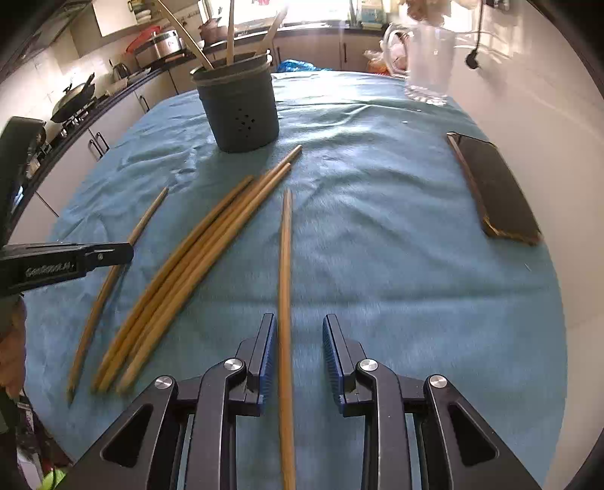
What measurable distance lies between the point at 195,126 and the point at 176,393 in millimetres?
355

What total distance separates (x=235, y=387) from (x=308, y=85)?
43.9cm

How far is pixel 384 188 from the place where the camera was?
18.0 centimetres

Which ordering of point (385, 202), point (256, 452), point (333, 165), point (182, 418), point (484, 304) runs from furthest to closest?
point (333, 165) → point (385, 202) → point (484, 304) → point (256, 452) → point (182, 418)

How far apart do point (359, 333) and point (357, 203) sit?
10.0cm

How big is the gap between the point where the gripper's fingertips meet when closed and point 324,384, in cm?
3.8

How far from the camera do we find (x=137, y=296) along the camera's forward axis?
153 millimetres

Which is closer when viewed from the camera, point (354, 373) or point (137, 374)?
point (354, 373)

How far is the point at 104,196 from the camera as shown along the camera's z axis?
0.780 feet

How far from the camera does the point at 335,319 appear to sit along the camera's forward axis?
0.379 feet

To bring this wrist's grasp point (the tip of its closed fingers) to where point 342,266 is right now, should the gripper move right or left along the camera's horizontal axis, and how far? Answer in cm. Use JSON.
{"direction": "right", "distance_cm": 2.9}

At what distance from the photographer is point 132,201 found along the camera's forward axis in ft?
0.709

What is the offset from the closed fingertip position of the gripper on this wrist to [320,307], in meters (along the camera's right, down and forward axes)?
(0.013, -0.008, 0.008)

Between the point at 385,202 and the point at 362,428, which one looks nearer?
the point at 362,428

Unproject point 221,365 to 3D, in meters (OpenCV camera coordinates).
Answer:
(-0.028, 0.040, 0.078)

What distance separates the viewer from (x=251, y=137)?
213mm

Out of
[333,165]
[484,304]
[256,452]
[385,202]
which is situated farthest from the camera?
[333,165]

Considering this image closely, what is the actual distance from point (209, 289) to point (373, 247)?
0.117m

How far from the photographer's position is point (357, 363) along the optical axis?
0.082m

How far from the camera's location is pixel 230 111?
0.596 feet

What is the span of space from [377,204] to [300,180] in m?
0.069

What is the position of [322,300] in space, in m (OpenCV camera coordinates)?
(0.015, 0.024, 0.139)

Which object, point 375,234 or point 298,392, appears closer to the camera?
point 298,392

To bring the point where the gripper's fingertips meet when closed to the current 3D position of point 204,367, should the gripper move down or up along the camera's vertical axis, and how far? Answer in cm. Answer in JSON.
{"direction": "down", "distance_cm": 2.9}

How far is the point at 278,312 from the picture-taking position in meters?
0.138

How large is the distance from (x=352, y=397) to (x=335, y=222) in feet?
0.410

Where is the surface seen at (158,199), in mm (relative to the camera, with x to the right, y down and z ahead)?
(-144, -64, 205)
